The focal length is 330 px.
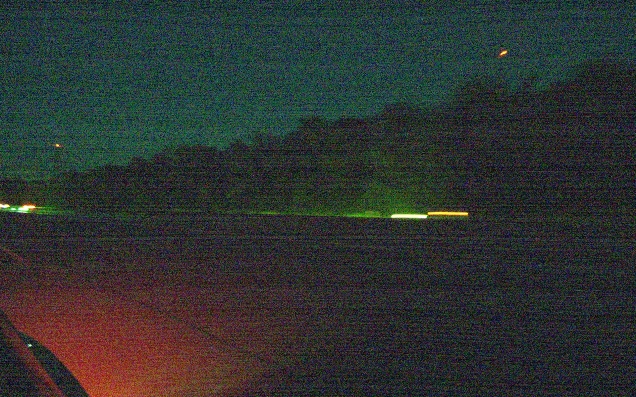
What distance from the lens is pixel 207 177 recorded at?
68566 mm

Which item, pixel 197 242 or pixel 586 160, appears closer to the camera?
pixel 197 242

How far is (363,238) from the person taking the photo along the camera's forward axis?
12.4 meters

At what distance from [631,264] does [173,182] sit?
239 feet

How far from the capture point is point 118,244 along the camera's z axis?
38.7ft

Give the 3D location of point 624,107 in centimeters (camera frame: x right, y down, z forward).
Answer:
(2263, -634, 2398)

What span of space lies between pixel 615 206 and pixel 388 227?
2429 cm

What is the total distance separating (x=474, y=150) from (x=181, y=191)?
5277 cm

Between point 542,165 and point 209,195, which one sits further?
point 209,195

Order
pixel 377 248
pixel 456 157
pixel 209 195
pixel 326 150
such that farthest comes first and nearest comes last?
pixel 209 195, pixel 326 150, pixel 456 157, pixel 377 248

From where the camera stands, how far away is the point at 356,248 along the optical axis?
9.82 metres

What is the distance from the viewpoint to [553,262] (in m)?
7.33

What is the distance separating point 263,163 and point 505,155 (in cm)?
3518

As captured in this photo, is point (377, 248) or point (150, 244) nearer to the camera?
point (377, 248)

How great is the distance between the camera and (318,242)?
11100mm

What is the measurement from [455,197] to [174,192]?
5212cm

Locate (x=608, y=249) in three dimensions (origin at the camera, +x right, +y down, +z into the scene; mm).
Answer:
(7162, 1244, 8019)

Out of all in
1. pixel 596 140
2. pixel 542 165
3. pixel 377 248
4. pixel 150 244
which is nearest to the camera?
pixel 377 248

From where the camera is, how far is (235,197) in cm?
5447

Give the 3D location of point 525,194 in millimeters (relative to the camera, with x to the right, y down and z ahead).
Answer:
(18455, -228, 28686)

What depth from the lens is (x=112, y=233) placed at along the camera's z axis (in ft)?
52.8

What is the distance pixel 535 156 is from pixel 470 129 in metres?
6.01

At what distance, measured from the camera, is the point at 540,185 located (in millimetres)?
28177
